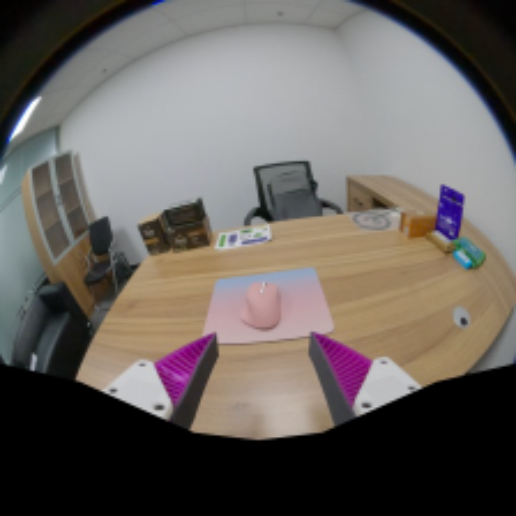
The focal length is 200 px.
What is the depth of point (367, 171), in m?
1.654
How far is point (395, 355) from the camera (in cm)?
25.6
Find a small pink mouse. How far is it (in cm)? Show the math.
Location: (261, 309)
Opposite edges: (245, 305), (279, 305)
Size in pixels = 279 - 245 = 34 px
Actual size ≈ 6.9 cm
Distance from the camera = focal length · actual size / size in pixels = 200 · 6.9 / 34 = 40.6 cm
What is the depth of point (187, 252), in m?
0.722
